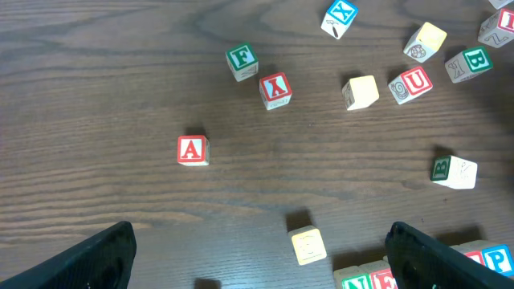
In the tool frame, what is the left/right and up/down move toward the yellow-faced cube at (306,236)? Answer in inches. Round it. right 2 inches, down 5 inches
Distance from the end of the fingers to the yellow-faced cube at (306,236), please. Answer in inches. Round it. about 8 inches
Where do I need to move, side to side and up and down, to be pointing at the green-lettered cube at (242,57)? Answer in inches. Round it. left 1 inch, up 1 inch
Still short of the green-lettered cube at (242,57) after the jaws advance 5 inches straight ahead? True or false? true
